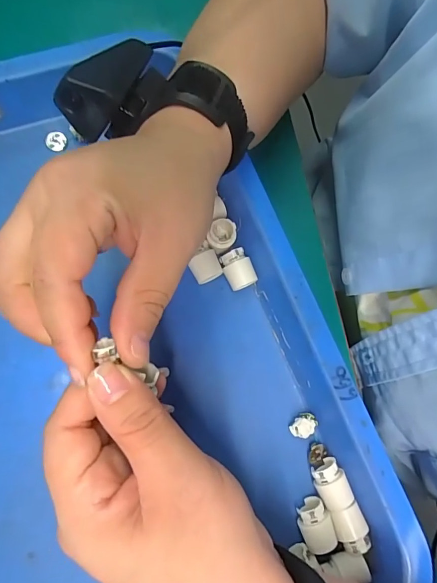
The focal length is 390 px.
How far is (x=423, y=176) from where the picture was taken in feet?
0.668

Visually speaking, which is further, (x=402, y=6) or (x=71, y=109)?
(x=402, y=6)

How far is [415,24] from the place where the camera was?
209 millimetres

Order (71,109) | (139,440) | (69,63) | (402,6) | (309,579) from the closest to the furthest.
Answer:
1. (139,440)
2. (309,579)
3. (71,109)
4. (402,6)
5. (69,63)

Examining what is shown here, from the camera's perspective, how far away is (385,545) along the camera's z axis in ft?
0.789

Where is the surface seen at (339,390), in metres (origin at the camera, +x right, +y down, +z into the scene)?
(0.077, 0.062, 0.247)

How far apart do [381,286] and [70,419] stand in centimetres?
18.6

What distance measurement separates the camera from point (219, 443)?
0.891 feet

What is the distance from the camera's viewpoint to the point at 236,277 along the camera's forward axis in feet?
0.913

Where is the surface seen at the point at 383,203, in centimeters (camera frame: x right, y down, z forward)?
(9.6, -5.1, 22.4)

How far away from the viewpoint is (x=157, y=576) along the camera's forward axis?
5.37 inches

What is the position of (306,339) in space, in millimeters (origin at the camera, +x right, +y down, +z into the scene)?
(58, 31, 255)

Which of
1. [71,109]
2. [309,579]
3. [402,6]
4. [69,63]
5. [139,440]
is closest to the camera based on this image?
[139,440]

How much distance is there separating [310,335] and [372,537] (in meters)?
0.133

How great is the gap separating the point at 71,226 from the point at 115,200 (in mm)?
20

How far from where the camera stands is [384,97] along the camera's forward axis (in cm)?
21.8

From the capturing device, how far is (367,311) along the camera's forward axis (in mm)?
259

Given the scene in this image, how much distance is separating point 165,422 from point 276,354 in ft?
0.485

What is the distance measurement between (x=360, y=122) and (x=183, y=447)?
0.219m

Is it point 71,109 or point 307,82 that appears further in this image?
point 307,82

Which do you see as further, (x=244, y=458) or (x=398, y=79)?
(x=244, y=458)

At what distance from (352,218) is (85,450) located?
0.203m

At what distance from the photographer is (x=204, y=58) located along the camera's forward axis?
0.272 meters
